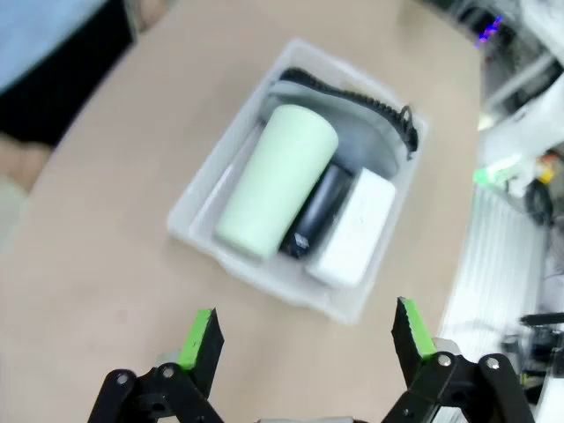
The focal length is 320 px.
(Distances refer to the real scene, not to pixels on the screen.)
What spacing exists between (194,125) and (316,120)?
0.533 feet

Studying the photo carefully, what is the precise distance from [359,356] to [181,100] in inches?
16.10

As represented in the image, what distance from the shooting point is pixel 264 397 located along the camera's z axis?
0.337 metres

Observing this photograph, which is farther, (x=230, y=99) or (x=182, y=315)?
(x=230, y=99)

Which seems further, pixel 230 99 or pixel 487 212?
pixel 487 212

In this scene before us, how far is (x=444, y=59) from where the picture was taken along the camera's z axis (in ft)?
1.793

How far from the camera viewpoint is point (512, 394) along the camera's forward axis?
0.071 metres

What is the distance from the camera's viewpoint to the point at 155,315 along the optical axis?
0.329 m

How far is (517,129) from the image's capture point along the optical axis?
552 millimetres

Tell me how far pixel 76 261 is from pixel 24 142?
0.235 m

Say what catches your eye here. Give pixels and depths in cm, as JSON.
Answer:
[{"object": "grey oval zip case", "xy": [365, 132], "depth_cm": 36.1}]

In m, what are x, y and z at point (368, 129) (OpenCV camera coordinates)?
(0.101, -0.101, 0.357)

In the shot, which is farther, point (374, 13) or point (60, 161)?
point (374, 13)

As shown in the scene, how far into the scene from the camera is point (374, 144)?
364 mm

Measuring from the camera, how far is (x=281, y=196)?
1.064ft

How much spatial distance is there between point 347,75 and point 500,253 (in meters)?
0.590

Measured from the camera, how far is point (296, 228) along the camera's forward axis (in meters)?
0.353

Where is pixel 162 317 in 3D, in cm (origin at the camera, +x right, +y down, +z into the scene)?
(-13.5, 11.4, 33.0)
